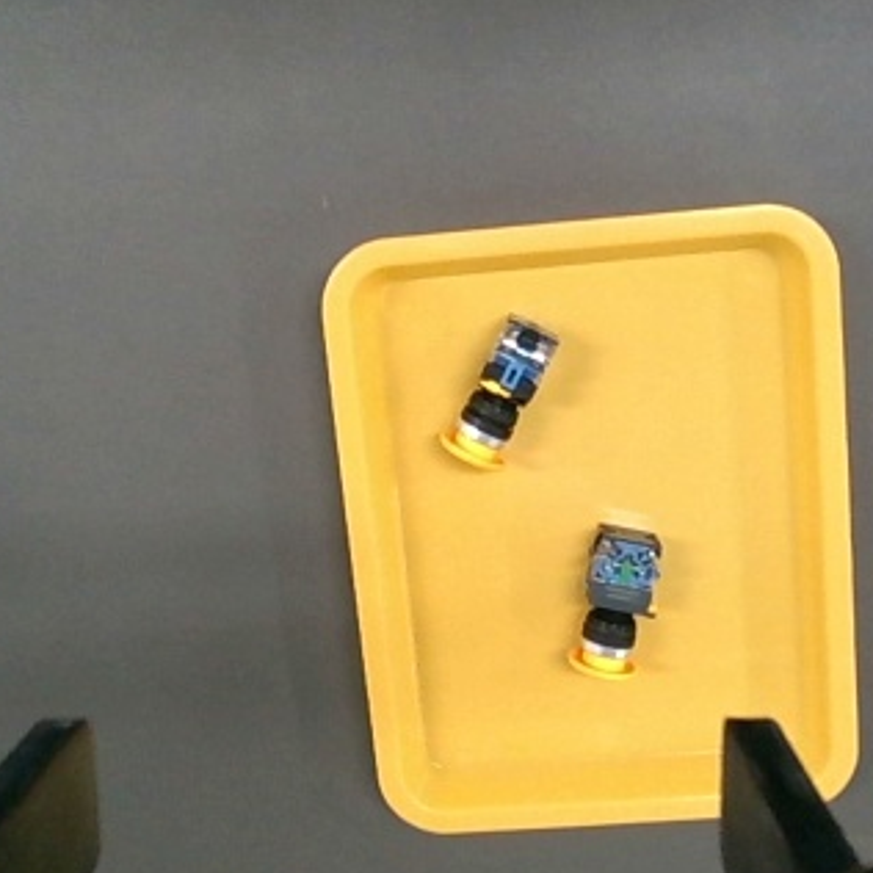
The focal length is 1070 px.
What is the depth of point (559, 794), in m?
0.61
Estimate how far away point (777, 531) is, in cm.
59.2
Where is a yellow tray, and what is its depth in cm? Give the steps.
Pixel: (686, 415)
Edges: (574, 221), (628, 821)
Size in pixels = √((628 - 574)² + (821 - 221)²) = 602 px
Real size ≈ 33.5 cm
Depth = focal length · real size / size in pixels = 1070 · 33.5 / 602 = 59.5 cm
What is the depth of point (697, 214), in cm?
55.0
